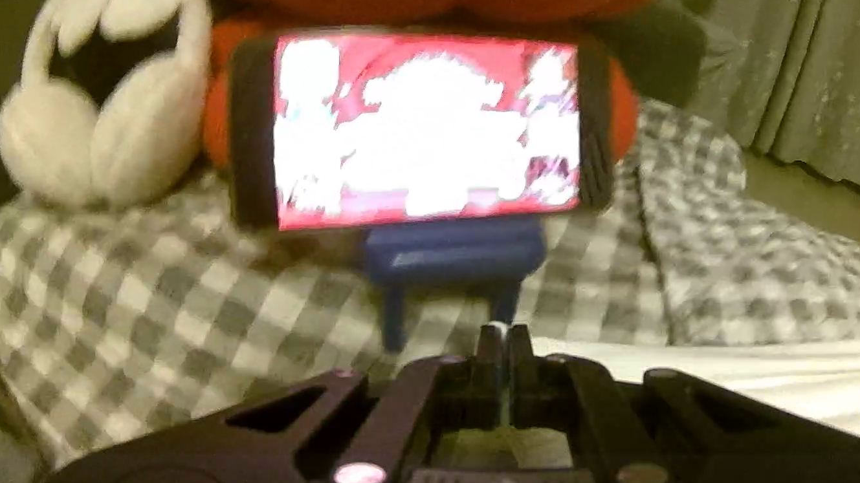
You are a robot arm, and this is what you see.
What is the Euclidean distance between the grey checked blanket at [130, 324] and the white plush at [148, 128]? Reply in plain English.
Somewhere around 4.3 in.
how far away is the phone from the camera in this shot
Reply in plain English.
The phone sits about 6.9 in away.
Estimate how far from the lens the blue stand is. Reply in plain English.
7.4 in.
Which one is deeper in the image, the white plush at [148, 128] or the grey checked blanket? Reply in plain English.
The white plush is the farther one.
